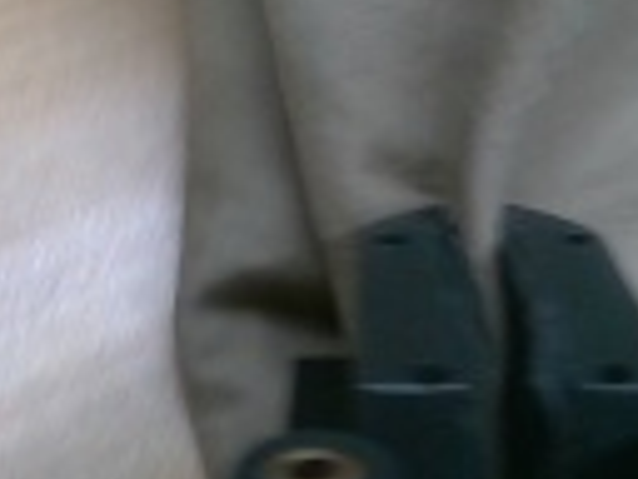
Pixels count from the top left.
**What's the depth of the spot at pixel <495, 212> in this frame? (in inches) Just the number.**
4.1

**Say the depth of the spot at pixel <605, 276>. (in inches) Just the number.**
3.6

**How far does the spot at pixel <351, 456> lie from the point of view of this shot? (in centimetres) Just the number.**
7.2

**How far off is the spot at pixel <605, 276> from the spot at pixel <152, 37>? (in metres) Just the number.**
0.065

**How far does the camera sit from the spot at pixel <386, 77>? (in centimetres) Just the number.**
11.2

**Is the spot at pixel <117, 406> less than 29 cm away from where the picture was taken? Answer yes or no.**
Yes.

